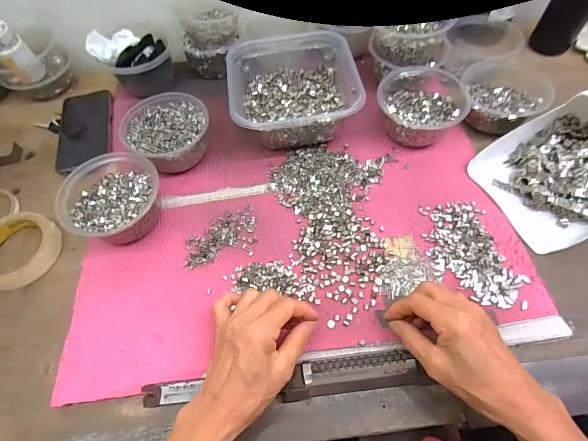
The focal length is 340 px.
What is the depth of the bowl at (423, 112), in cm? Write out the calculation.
Edge pixels: (377, 102), (471, 102)
Physical size ~ 13.2 cm
Apparent size = 471 - 377 = 94 px
Depth = focal length * physical size / apparent size = 340 * 13.2 / 94 = 47.7 cm
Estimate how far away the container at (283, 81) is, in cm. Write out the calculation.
Edge pixels: (228, 92), (365, 92)
Physical size ~ 20.0 cm
Apparent size = 365 - 228 = 137 px
Depth = focal length * physical size / apparent size = 340 * 20.0 / 137 = 49.6 cm
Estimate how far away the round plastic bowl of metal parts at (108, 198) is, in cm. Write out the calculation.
Edge pixels: (55, 198), (160, 198)
Physical size ~ 13.2 cm
Apparent size = 160 - 55 = 105 px
Depth = focal length * physical size / apparent size = 340 * 13.2 / 105 = 42.7 cm
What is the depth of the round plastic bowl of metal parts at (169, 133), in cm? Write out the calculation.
Edge pixels: (118, 132), (207, 132)
Physical size ~ 12.5 cm
Apparent size = 207 - 118 = 89 px
Depth = focal length * physical size / apparent size = 340 * 12.5 / 89 = 47.8 cm
